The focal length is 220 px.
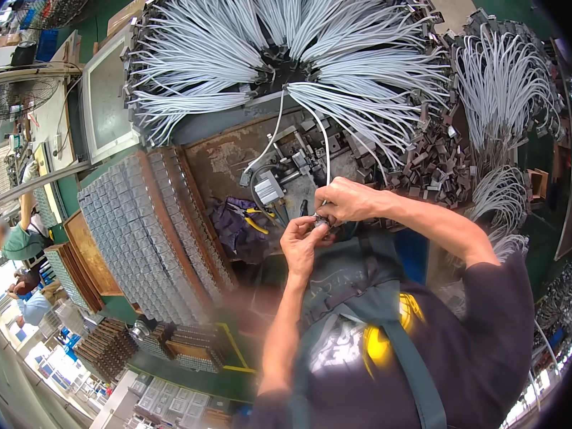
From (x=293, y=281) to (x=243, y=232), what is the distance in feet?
0.937

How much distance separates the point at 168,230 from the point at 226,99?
350 mm

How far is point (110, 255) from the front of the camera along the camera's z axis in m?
0.504

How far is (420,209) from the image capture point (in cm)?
31.4

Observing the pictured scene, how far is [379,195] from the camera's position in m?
0.347

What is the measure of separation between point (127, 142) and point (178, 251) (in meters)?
0.481

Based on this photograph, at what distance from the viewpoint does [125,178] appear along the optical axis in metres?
0.412

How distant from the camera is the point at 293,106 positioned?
51.0cm

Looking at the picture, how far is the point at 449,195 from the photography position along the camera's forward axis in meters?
0.509

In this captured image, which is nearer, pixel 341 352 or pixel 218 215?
pixel 341 352

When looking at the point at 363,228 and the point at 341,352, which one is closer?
the point at 341,352

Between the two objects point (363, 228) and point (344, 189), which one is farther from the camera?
point (363, 228)

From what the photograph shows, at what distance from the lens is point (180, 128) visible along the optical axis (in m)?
0.587

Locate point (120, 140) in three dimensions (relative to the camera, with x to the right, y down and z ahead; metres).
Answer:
(-0.625, -0.283, 0.632)

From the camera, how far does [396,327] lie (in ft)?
0.784

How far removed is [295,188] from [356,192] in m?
0.208

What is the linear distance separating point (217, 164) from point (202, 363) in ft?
6.708

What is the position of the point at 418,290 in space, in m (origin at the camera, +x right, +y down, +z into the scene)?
(0.225, 0.127, 0.305)

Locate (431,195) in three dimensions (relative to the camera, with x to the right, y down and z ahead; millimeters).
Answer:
(413, -52, 521)

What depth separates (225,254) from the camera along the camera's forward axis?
27.30 inches

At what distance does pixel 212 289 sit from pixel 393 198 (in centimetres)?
51.7

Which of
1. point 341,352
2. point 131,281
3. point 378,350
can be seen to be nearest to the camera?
point 378,350

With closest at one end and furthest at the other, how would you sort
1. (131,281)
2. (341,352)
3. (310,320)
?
(341,352), (310,320), (131,281)
